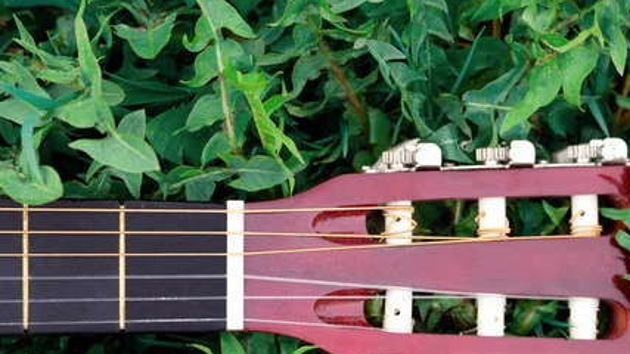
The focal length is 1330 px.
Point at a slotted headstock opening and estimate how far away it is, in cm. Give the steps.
Pixel: (469, 309)
Edge pixels: (363, 309), (611, 320)
Apparent size = sqrt((611 - 363)^2 + (320 - 309)^2) = 248 px
Real size ≈ 9.9 cm
Depth = focal length * real size / apparent size = 1330 * 9.9 / 248 = 53.1 cm
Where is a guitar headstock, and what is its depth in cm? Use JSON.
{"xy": [483, 267], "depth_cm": 49.3}
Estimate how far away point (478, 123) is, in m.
0.526
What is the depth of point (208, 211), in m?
0.496
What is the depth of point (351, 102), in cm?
53.6
